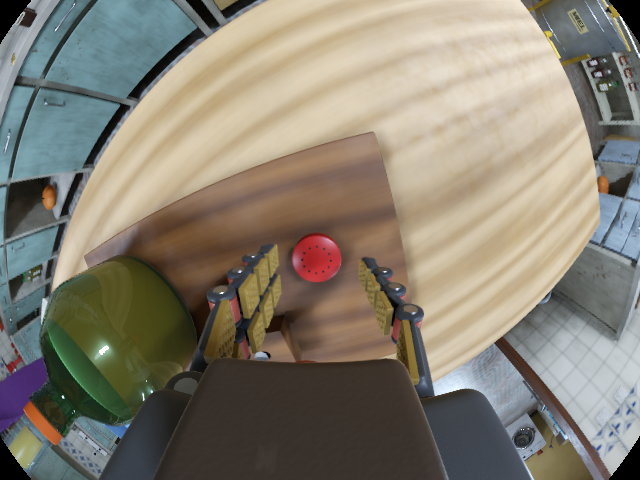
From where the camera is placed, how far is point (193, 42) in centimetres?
79.6

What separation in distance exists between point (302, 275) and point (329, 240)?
4.2 centimetres

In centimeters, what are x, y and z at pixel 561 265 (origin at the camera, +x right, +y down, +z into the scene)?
(43.6, 4.6, 23.8)

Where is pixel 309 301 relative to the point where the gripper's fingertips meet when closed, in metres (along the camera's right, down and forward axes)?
(-0.010, 0.036, 0.067)

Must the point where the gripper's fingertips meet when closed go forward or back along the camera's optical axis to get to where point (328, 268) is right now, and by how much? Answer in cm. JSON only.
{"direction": "forward", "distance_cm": 4.2}

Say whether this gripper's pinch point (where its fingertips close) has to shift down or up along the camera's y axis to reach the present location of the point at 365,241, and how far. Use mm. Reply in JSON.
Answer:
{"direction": "up", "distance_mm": 27}

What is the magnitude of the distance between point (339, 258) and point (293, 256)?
4.2 centimetres

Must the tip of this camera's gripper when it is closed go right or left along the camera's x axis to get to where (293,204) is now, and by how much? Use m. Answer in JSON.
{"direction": "left", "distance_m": 0.024}

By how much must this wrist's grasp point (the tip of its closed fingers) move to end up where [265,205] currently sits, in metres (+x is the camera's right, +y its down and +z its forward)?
(-0.050, -0.061, 0.039)

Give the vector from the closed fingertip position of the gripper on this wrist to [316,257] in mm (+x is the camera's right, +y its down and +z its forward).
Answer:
(-2, -13, 39)

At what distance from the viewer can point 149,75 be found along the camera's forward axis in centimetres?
83.4

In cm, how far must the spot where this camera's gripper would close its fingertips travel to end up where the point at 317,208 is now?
7.0

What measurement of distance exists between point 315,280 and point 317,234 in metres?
0.044

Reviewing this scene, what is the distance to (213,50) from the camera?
0.169m

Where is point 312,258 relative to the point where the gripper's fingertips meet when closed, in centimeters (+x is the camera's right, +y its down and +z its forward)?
(-0.6, -1.2, 3.9)

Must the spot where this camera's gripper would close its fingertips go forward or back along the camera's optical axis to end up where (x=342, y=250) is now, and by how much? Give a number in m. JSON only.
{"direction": "forward", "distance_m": 0.051}

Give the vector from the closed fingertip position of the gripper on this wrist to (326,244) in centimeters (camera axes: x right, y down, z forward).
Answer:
(0.7, -2.5, 3.6)

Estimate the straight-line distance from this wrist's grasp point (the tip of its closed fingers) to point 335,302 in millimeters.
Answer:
78

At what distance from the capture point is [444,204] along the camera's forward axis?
21.6cm

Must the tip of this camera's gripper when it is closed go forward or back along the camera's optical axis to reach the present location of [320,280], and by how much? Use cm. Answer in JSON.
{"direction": "forward", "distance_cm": 4.5}
